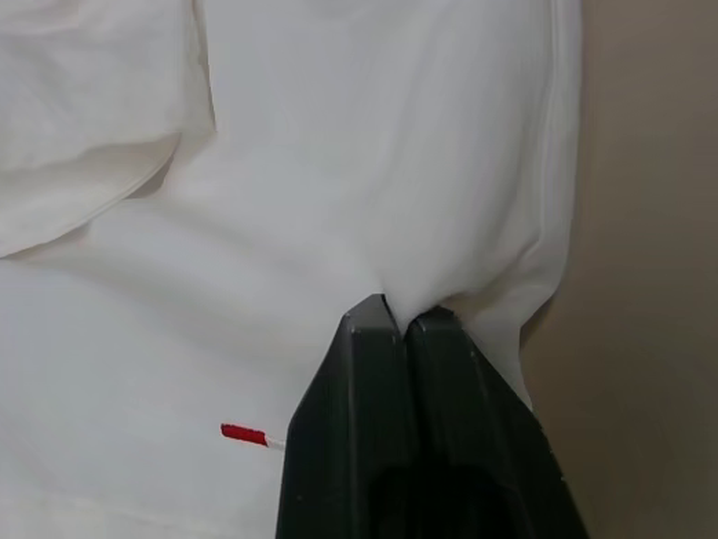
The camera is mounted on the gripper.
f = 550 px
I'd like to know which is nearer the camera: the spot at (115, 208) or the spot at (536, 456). spot at (536, 456)
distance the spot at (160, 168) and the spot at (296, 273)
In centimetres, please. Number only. 7.4
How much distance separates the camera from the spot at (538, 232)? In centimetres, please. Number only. 9.7
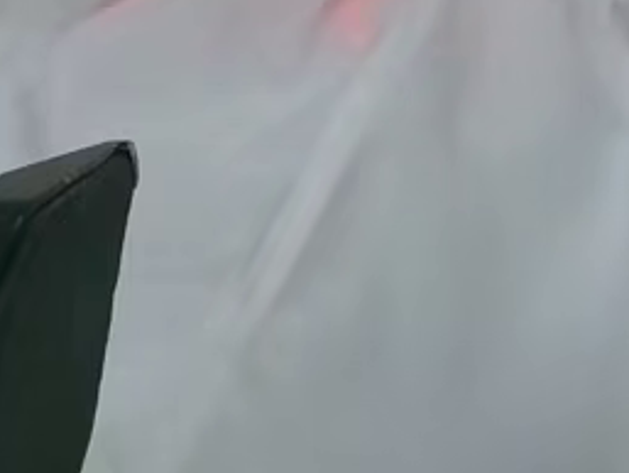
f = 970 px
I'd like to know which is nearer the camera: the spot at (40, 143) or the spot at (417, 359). spot at (417, 359)
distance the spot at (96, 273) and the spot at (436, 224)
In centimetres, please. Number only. 14.2
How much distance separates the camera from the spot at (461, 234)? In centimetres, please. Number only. 22.5
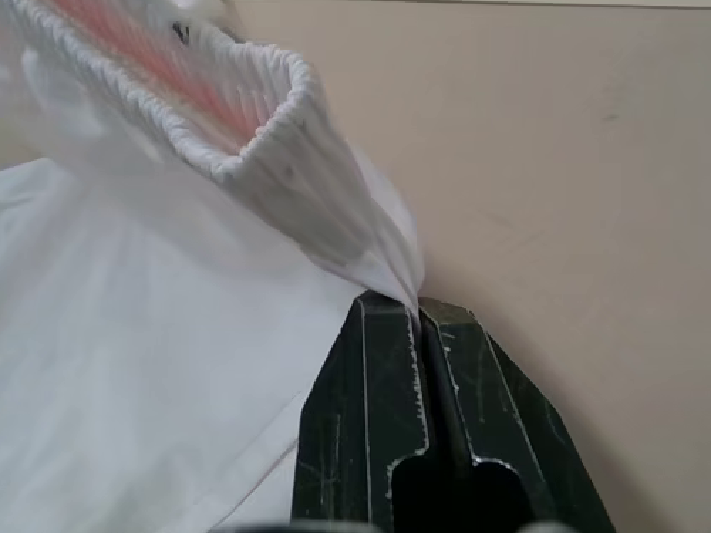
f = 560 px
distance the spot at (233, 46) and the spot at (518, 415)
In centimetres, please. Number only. 6.0
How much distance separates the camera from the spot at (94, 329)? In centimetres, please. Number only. 20.0
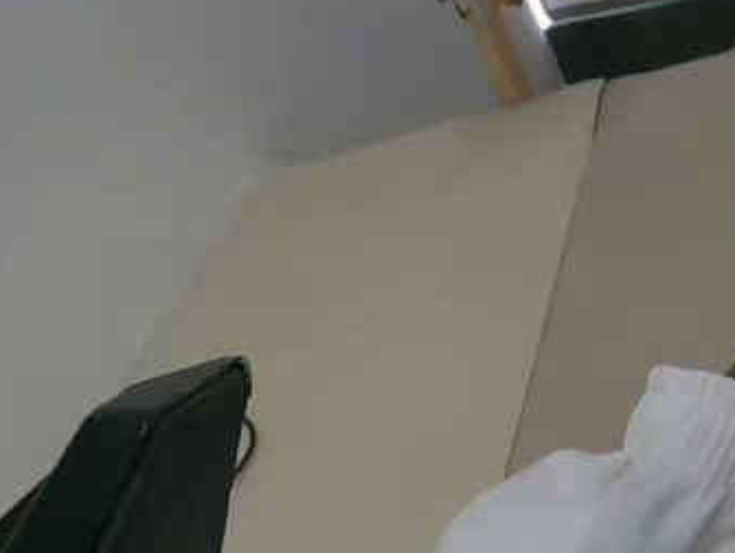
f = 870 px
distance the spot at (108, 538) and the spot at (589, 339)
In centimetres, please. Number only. 49.2
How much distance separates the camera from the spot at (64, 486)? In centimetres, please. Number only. 7.1
